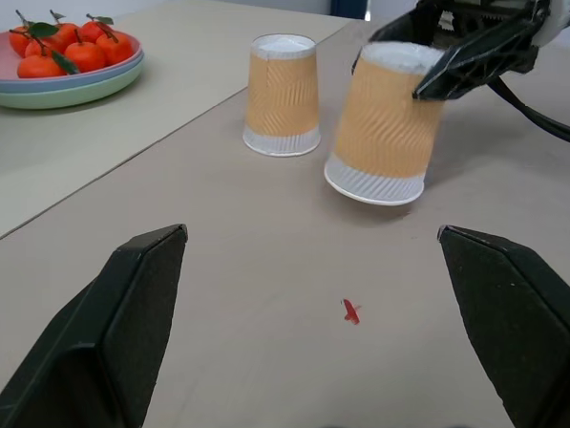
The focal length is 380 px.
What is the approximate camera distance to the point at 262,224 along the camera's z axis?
10.32 inches

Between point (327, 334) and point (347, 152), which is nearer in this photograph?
point (327, 334)

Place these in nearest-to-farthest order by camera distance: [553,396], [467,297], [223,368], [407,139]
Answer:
[553,396] → [467,297] → [223,368] → [407,139]

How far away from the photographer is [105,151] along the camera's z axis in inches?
13.36

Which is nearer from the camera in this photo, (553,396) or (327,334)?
(553,396)

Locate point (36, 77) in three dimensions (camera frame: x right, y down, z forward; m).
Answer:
(-0.265, -0.146, 0.393)

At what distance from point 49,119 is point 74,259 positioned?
0.229 m

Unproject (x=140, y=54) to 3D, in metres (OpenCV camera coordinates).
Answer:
(-0.170, -0.187, 0.437)

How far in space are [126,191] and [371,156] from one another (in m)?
0.188

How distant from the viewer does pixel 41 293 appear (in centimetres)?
21.5

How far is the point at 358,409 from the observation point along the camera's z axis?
0.165m

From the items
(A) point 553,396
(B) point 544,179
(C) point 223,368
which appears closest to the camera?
(A) point 553,396

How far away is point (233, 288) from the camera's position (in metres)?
0.218

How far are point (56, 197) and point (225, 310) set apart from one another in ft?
0.586

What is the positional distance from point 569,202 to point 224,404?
28.2 centimetres

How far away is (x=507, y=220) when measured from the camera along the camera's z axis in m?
0.266

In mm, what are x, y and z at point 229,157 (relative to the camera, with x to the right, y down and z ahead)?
(-49, -50, 332)

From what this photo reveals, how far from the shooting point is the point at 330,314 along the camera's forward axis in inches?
8.08

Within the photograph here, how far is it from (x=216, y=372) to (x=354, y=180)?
14.7 centimetres

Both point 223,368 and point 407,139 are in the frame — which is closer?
point 223,368

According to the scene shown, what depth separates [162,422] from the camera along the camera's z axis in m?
0.161

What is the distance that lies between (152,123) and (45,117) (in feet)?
0.391

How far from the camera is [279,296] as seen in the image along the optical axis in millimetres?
214
